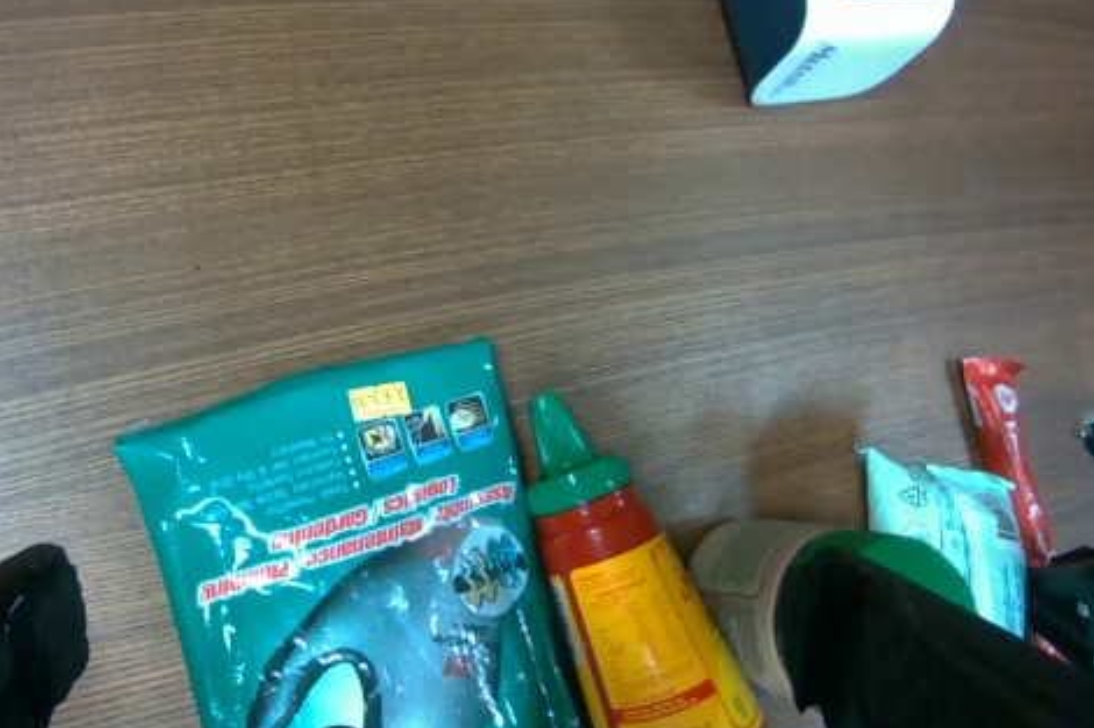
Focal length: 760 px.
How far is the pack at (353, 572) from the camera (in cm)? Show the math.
True size ≈ 12.7 cm
Edges: (174, 615), (530, 531)
Size in pixels = √((530 - 174)² + (615 - 531)²) = 366 px
Depth = focal length · true size / size in pixels = 760 · 12.7 / 366 = 26.4 cm
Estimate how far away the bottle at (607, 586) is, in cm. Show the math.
True size ≈ 4.6 cm
Edges: (561, 611), (674, 551)
Size in pixels = √((674 - 561)² + (611 - 551)²) = 128 px
Depth = focal length · true size / size in pixels = 760 · 4.6 / 128 = 27.3 cm
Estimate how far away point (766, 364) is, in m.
0.350
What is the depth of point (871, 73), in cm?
36.9
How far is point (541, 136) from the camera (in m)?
0.337
